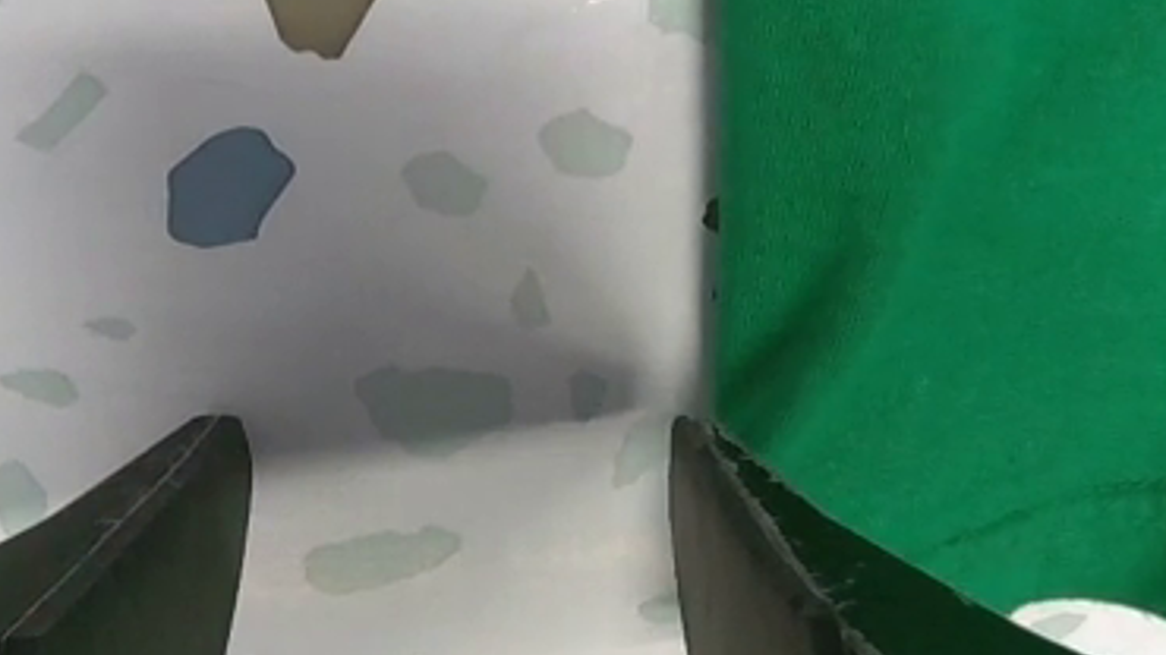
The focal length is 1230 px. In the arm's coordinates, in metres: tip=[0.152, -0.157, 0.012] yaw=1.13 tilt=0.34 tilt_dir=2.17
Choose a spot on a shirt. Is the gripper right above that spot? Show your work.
Shirt: pixel (1069, 39)
Going straight down, the gripper lands at: (445, 402)
Gap right in the picture ≈ 0.074 m
Gap up in the picture ≈ 0.045 m
Picture right, in the arm's axes = (cos(yaw), sin(yaw)) = (cos(1.13), sin(1.13)) = (0.427, 0.904)
Picture up, in the arm's axes = (-sin(yaw), cos(yaw)) = (-0.904, 0.427)
Move = gap right * picture right + gap up * picture up = 0.074 * (0.427, 0.904) + 0.045 * (-0.904, 0.427) = (-0.009, 0.086) m
Goal = tip + move = (0.152, -0.157) + (-0.009, 0.086) = (0.143, -0.071) m
Length of the move = sqrt((-0.009)^2 + 0.086^2) = 0.086 m
Lined up (within 0.02 m)? 0.086 >= 0.02, so no
